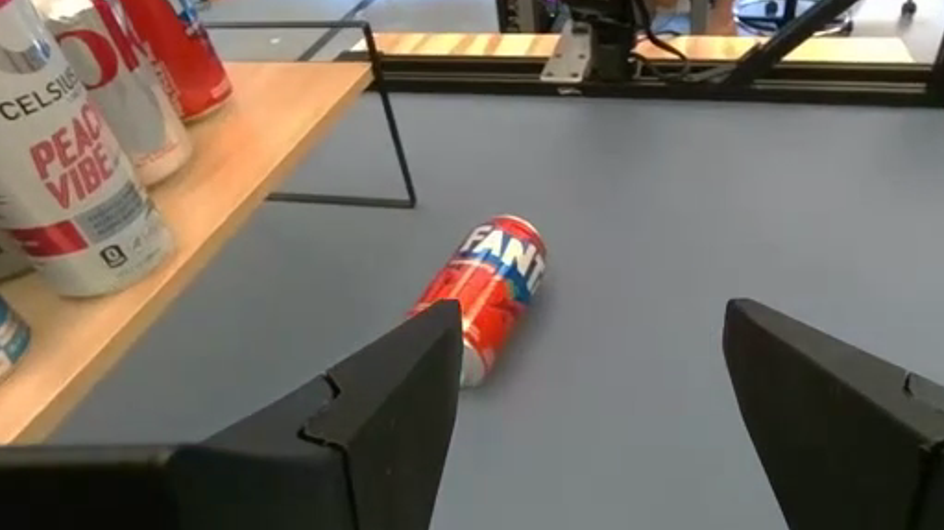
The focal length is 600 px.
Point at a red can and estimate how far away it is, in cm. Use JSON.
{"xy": [488, 277], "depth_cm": 39.7}
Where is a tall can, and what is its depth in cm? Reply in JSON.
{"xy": [74, 0], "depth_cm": 29.3}
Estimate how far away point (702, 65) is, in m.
0.678
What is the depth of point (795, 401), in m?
0.082
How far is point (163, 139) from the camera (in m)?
0.347
